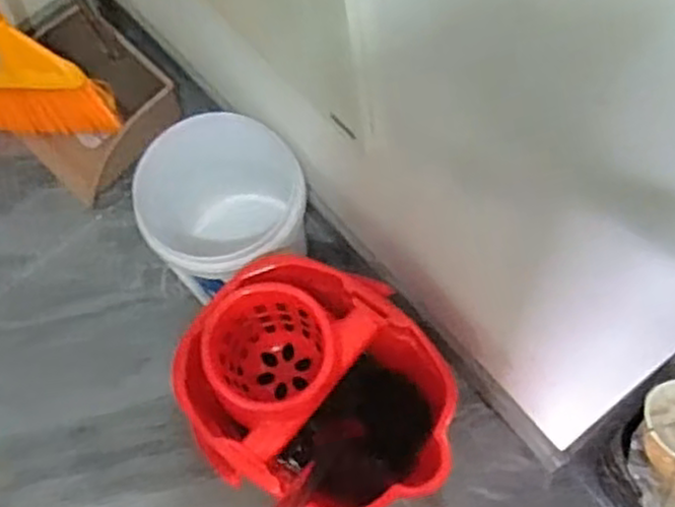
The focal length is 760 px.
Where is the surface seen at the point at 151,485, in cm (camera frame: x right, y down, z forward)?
(-29.7, 37.2, 119.6)

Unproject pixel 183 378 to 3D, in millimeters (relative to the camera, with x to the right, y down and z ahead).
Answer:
(-200, 166, 995)

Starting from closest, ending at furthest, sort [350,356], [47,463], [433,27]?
[433,27] → [350,356] → [47,463]

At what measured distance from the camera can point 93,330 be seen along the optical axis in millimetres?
1376

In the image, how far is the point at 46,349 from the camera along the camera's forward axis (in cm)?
139.1

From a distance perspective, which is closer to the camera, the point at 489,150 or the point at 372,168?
the point at 489,150

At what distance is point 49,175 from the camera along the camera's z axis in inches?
59.37

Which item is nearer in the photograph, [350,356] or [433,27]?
[433,27]

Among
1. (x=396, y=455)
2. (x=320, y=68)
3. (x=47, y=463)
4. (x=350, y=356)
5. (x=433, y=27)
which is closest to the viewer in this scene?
(x=433, y=27)

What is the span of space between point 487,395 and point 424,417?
0.149 metres

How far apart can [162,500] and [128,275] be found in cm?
43.6

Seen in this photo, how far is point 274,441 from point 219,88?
0.660 metres

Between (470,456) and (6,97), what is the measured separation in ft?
3.497

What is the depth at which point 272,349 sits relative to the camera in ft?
3.570

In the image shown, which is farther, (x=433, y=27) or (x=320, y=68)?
(x=320, y=68)

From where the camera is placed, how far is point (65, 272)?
57.03 inches

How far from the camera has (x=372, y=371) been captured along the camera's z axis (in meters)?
1.123

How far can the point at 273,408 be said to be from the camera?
993 mm

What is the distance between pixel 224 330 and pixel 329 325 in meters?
0.134

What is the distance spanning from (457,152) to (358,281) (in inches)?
12.62

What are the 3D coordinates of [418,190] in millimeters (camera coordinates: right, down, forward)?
(95, -69, 883)

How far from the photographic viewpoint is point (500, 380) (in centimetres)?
113.1

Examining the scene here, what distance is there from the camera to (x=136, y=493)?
47.24 inches
